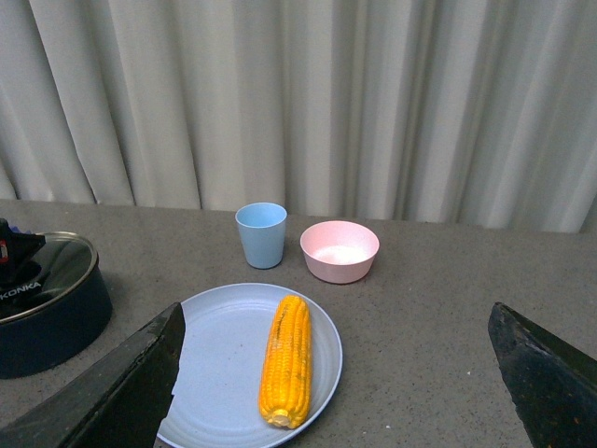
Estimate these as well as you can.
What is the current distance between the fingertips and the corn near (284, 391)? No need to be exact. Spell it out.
Two hundred seventy-two millimetres
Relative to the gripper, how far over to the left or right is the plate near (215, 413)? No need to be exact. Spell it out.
Ninety-one millimetres to the left
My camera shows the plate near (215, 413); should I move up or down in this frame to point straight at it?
Down
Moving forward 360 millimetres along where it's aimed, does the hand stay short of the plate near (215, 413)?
Nope
